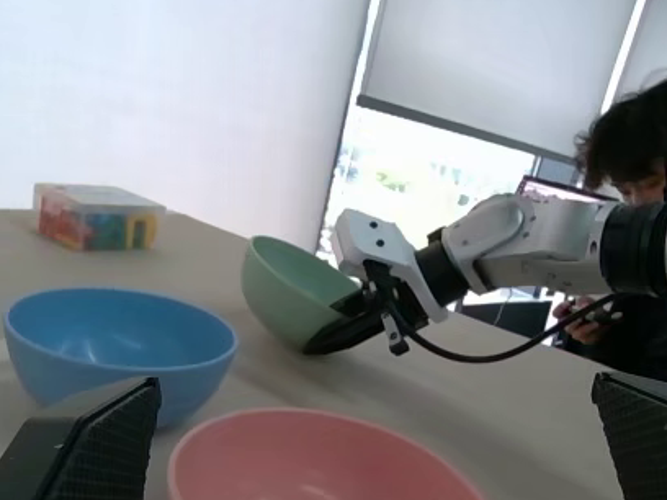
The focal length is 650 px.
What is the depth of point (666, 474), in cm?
8.3
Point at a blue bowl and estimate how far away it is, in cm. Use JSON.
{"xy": [74, 339], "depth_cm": 42.3}
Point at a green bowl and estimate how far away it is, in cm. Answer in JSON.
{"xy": [293, 288], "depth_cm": 51.5}
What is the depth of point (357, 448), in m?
0.329
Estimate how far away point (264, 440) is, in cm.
32.4
